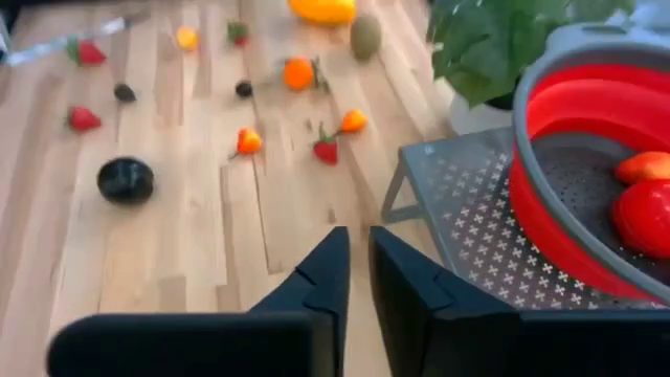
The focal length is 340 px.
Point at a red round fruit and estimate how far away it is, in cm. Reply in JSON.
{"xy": [641, 209], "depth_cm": 22.9}
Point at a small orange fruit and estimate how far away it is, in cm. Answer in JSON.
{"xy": [298, 68], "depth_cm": 49.1}
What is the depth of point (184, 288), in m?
0.36
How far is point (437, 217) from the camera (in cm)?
26.3
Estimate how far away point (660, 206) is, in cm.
22.3
